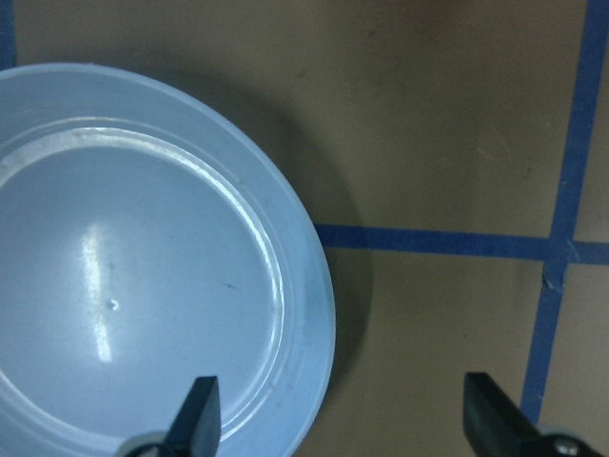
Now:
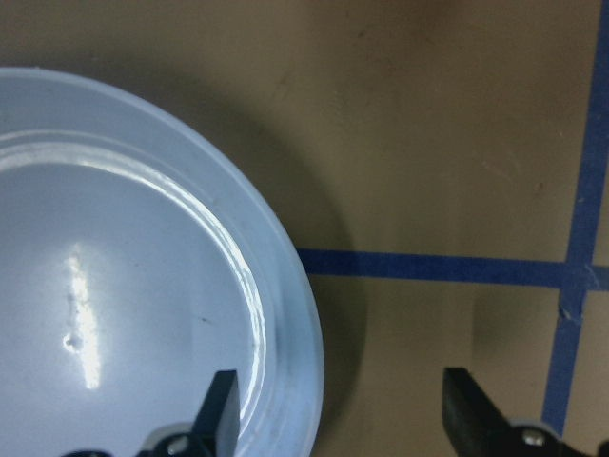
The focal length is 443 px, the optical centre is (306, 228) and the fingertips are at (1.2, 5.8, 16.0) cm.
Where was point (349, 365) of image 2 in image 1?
[356, 327]
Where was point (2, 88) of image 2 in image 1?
[55, 80]
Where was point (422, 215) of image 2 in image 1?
[423, 195]
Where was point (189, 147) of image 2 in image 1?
[220, 132]
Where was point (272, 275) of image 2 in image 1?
[291, 248]
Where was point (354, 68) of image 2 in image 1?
[365, 63]
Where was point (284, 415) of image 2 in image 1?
[298, 370]
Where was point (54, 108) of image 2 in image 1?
[101, 97]
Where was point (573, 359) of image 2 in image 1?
[554, 324]
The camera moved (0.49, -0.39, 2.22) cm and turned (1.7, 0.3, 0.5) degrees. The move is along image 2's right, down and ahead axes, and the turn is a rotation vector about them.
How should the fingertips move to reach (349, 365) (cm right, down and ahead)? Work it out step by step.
Same point in image 1: (356, 327)
Lens distortion: small
Corrected for the turn = (356, 327) rotated by (-1.7, -0.3, -0.5) degrees = (355, 340)
Disparity in y = 340 - 365 = -25 px
Pixels from centre = 340 - 228 = 112 px
Depth = (focal length · move down - pixels from centre · move ahead) / disparity = (443 · (-0.39) - 112 · 2.22) / (-25) = (-172.77 - 248.64) / (-25) = -421.41 / (-25) = 16.9 cm
Right of the camera = (x - centre x) · depth / focal length = (349 - 306) · 16.9 / 443 = 1.6 cm
Down from the camera = (y - centre y) · depth / focal length = (365 - 228) · 16.9 / 443 = 5.2 cm
From the fingertips = (right, down, depth) - fingertips = (1.6, 5.2, 16.9) - (1.2, 5.8, 16.0) = (0.4, -0.6, 0.9) cm
Between the fingers? maybe
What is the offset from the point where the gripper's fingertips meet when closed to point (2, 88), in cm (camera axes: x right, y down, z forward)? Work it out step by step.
Same point in image 1: (55, 80)
Lens distortion: small
Corrected for the turn = (55, 80) rotated by (-1.7, -0.3, -0.5) degrees = (53, 96)
Disparity in x = 53 - 2 = 51 px
Pixels from centre = 53 - 306 = -253 px
Depth = (focal length · move right - pixels from centre · move ahead) / disparity = (443 · 0.49 - (-253) · 2.22) / 51 = (217.07 - (-561.66)) / 51 = 778.73 / 51 = 15.3 cm
Right of the camera = (x - centre x) · depth / focal length = (2 - 306) · 15.3 / 443 = -10.5 cm
Down from the camera = (y - centre y) · depth / focal length = (88 - 228) · 15.3 / 443 = -4.8 cm
From the fingertips = (right, down, depth) - fingertips = (-10.5, -4.8, 15.3) - (1.2, 5.8, 16.0) = (-11.7, -10.6, -0.7) cm
Between the fingers? no
